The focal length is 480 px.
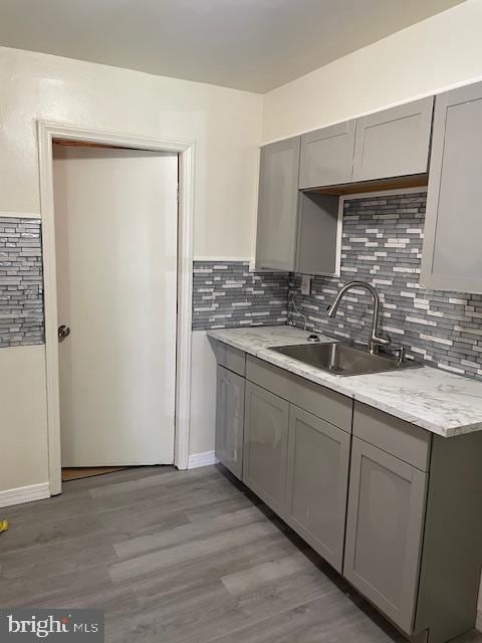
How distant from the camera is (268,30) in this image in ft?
6.88

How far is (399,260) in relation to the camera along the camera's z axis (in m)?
2.37

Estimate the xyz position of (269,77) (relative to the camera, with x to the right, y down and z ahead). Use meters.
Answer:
(0.16, -1.38, 2.70)

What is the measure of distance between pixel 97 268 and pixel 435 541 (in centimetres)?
220

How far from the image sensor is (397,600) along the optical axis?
1723 mm

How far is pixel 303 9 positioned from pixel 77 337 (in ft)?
6.72

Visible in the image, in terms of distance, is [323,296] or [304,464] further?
[323,296]

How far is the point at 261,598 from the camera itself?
6.58 ft

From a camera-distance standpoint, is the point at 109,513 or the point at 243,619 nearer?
the point at 243,619

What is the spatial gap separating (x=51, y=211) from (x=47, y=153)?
11.6 inches

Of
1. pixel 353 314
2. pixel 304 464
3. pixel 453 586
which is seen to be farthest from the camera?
pixel 353 314

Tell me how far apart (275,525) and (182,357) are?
112 centimetres

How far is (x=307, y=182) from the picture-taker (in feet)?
8.28

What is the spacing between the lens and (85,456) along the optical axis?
299 centimetres

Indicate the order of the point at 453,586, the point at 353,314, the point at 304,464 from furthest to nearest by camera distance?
the point at 353,314 → the point at 304,464 → the point at 453,586

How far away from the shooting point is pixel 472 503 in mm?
1748

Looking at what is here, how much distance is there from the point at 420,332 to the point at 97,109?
204cm

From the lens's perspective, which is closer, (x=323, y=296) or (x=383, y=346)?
(x=383, y=346)

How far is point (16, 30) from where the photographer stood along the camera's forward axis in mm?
2152

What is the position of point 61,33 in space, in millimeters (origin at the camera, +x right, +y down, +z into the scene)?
(-819, -1315, 2178)

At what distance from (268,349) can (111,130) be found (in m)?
1.47

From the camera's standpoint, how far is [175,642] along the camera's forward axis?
1.77m

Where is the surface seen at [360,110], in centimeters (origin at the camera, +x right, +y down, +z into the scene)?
(58, -101, 229)
